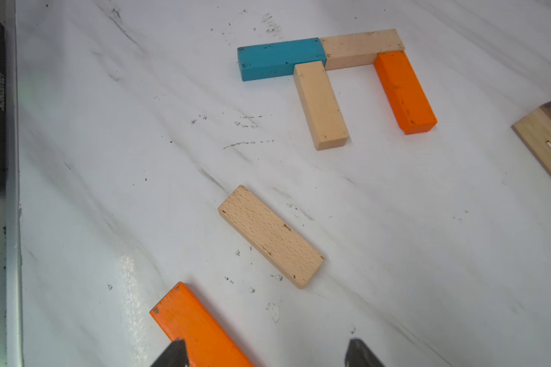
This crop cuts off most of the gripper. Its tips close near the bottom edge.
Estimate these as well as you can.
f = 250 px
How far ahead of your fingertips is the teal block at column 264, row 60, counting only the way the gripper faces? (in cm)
approximately 23.4 cm
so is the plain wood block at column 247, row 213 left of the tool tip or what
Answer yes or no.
yes
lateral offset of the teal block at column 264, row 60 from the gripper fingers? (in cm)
left by 0.3 cm
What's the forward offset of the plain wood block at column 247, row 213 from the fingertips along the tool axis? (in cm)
approximately 11.9 cm
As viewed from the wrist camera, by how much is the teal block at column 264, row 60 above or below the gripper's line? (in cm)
up by 10.3 cm
